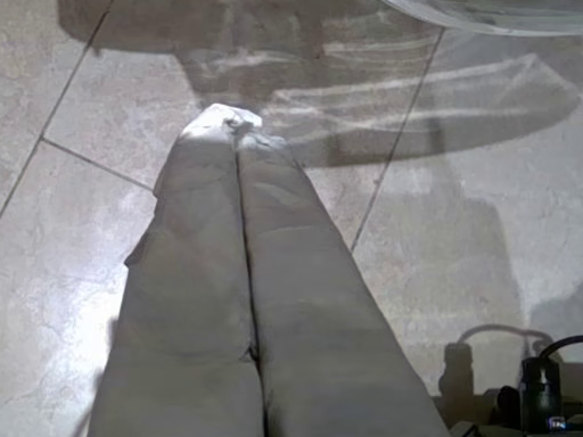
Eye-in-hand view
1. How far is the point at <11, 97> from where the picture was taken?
The camera sees the point at <11, 97> at a depth of 28.1 inches.
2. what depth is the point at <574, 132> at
The point at <574, 132> lies at roughly 32.4 inches from the camera.
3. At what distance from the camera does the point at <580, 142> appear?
Along the camera's viewing axis, the point at <580, 142> is 32.3 inches out.
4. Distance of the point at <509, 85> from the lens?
From the viewpoint of this photo, the point at <509, 85> is 32.1 inches away.
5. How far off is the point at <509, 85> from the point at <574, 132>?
The vector from the point at <574, 132> to the point at <509, 85> has a length of 3.2 inches.
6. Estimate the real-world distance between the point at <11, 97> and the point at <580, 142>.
Taking depth into account, the point at <11, 97> and the point at <580, 142> are 23.2 inches apart.
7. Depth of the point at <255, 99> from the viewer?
In camera coordinates, the point at <255, 99> has a depth of 30.0 inches.
